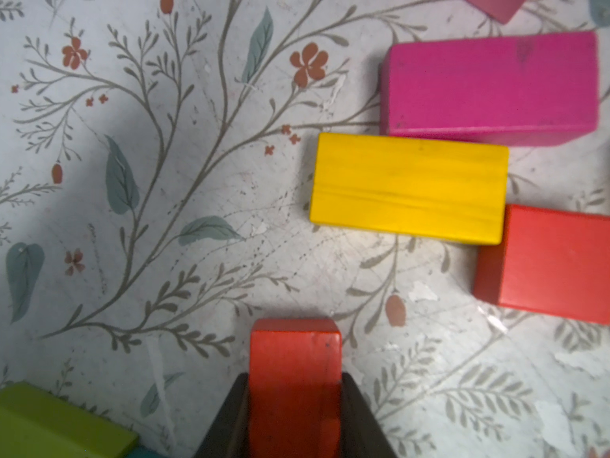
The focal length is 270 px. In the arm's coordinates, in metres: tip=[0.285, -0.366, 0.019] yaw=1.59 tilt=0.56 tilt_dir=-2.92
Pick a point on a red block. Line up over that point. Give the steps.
Red block: pixel (294, 361)
Going straight down, the gripper lands at: (291, 386)
Error right in the image ~ 0.002 m
Error up in the image ~ 0.013 m
Image right, in the arm's axes = (cos(yaw), sin(yaw)) = (cos(1.59), sin(1.59)) = (-0.019, 1.000)
Image up, in the arm's axes = (-sin(yaw), cos(yaw)) = (-1.000, -0.019)
Move = error right * image right + error up * image up = 0.002 * (-0.019, 1.000) + 0.013 * (-1.000, -0.019) = (-0.013, 0.002) m
Target = tip + move = (0.285, -0.366) + (-0.013, 0.002) = (0.272, -0.364) m
Length of the move = sqrt((-0.013)**2 + 0.002**2) = 0.013 m
Lined up before the move (within 0.02 m)? 0.013 < 0.02, so yes
